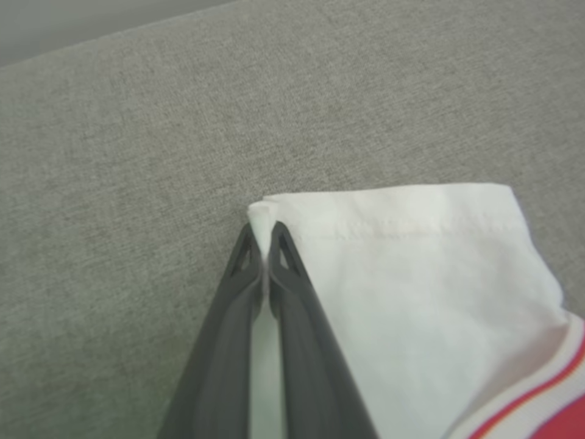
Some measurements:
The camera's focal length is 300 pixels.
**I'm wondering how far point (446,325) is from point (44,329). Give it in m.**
The direct distance between point (44,329) and point (446,325) works out to 0.135 metres.

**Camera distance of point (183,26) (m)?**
The distance from the camera to point (183,26) is 0.130 metres.

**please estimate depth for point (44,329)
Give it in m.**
Point (44,329) sits 0.092 metres from the camera.

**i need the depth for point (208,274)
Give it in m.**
The depth of point (208,274) is 0.101 metres.

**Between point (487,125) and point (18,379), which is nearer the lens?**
Of point (18,379) and point (487,125), the lower depth value goes to point (18,379).

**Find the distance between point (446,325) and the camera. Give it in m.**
Point (446,325) lies at roughly 0.105 metres from the camera.

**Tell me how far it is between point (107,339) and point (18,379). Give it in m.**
Point (107,339) and point (18,379) are 0.031 metres apart.

